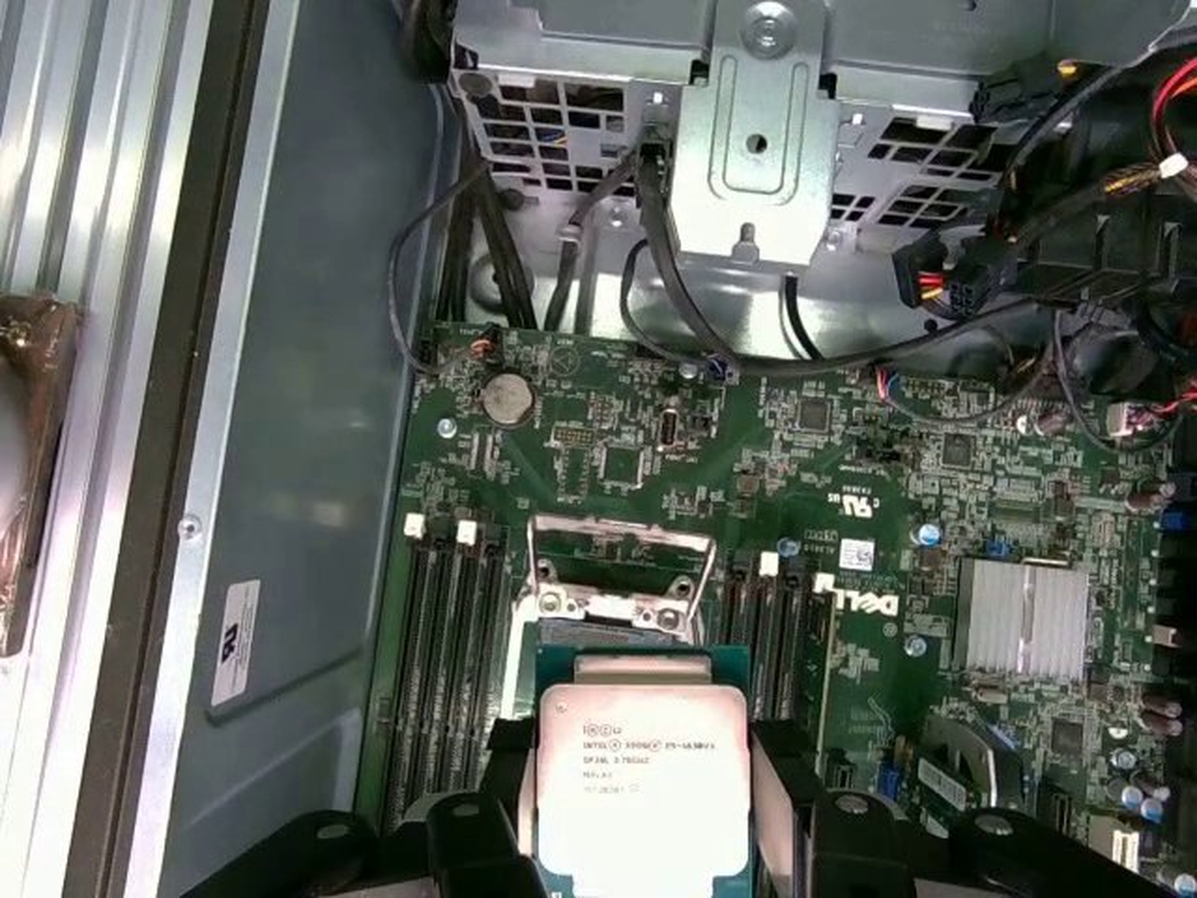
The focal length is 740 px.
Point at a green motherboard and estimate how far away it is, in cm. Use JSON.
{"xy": [850, 515], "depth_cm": 29.3}
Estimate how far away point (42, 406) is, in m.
0.32
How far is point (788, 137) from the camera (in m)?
0.22
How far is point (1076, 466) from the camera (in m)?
0.29
